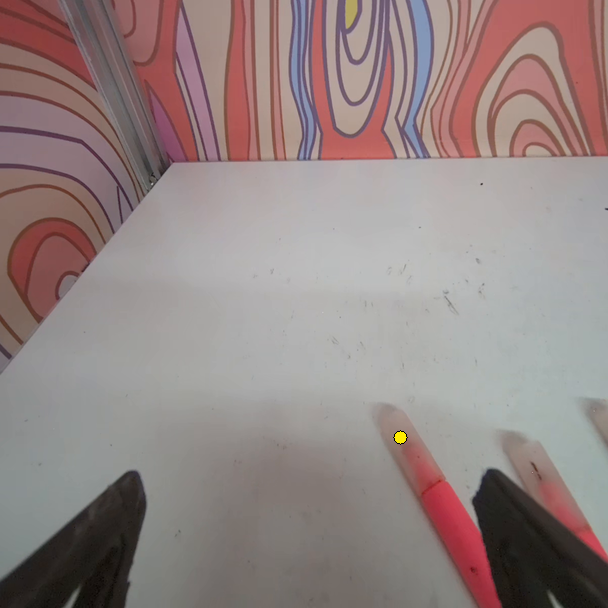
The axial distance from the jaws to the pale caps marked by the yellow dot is 0.07 m.
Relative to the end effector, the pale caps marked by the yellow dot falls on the right.
